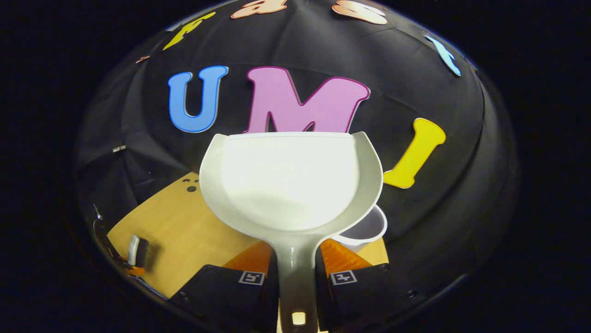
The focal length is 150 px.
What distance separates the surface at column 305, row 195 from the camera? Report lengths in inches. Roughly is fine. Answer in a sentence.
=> The camera sees the surface at column 305, row 195 at a depth of 6 in.
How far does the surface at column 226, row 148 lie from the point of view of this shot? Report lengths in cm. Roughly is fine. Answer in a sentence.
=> In this image, the depth of the surface at column 226, row 148 is roughly 18 cm.
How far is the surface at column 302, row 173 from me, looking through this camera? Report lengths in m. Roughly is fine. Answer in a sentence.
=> Relative to the camera, the surface at column 302, row 173 sits at a depth of 0.16 m.
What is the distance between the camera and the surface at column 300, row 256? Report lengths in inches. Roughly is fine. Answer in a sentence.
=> Along the camera's viewing axis, the surface at column 300, row 256 is 4 in out.
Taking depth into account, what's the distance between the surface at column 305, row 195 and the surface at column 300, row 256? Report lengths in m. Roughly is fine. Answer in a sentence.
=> Taking depth into account, the surface at column 305, row 195 and the surface at column 300, row 256 are 0.07 m apart.
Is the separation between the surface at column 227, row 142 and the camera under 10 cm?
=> no
